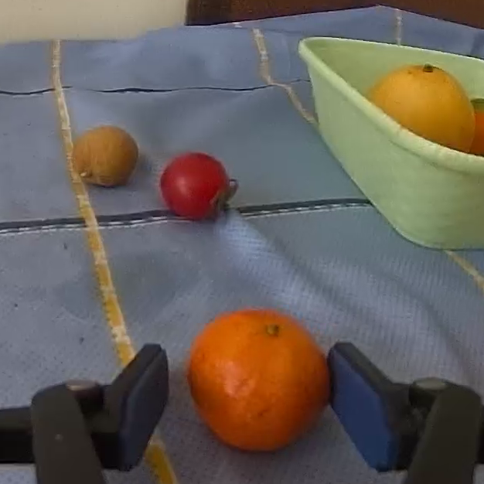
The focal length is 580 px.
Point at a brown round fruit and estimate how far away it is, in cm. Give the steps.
Location: (105, 155)
Edge pixels: (71, 156), (138, 156)
Apparent size = 138 - 71 = 67 px
True size: about 3.0 cm
Depth = focal length * true size / apparent size = 580 * 3.0 / 67 = 26.0 cm
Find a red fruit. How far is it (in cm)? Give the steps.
Location: (194, 185)
Edge pixels: (162, 169), (227, 204)
Apparent size = sqrt((227 - 162)^2 + (204 - 169)^2) = 74 px
True size: about 3.0 cm
Depth = focal length * true size / apparent size = 580 * 3.0 / 74 = 23.5 cm
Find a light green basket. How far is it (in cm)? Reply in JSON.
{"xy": [472, 206], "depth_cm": 22.7}
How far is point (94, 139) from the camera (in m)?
0.24
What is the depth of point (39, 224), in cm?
22.2
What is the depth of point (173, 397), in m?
0.16
